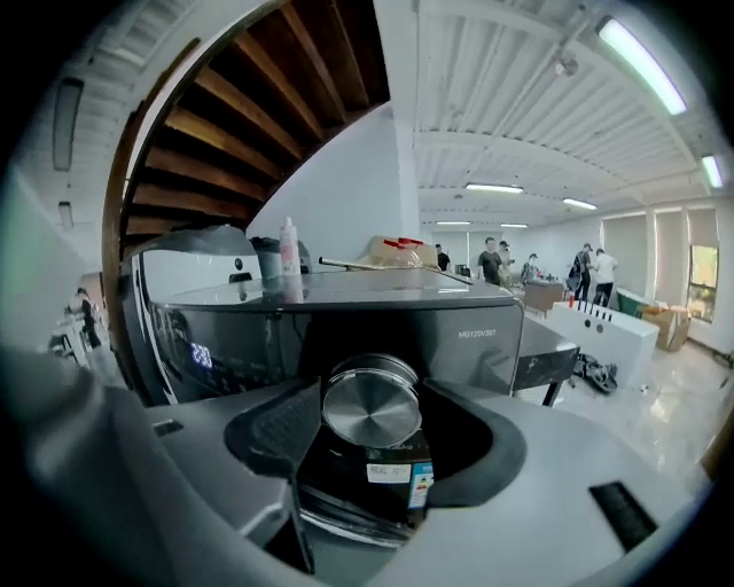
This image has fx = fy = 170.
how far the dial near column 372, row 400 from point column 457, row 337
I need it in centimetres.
6.4 cm
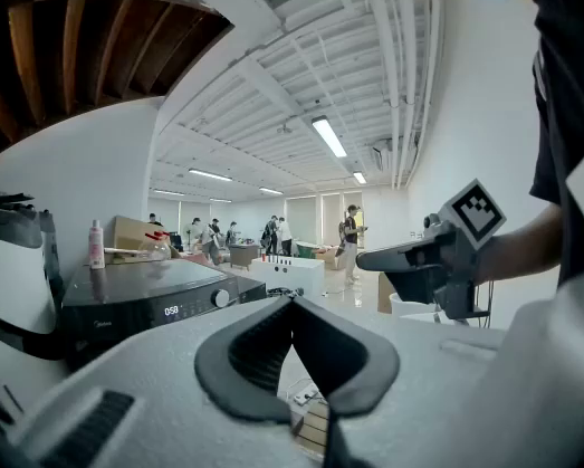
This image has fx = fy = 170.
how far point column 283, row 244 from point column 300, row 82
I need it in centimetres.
445.8 cm
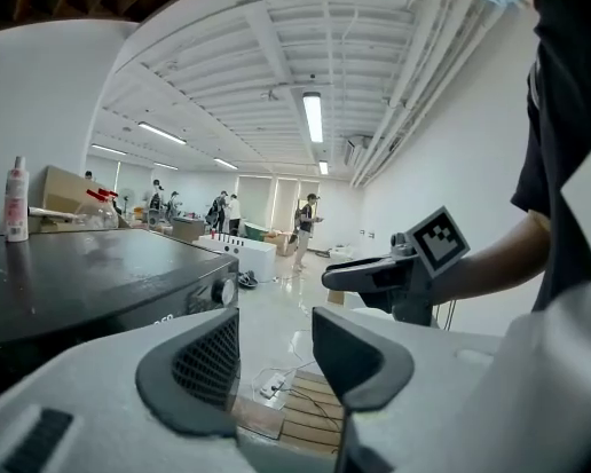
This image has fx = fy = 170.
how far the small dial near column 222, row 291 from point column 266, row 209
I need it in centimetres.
478.7 cm
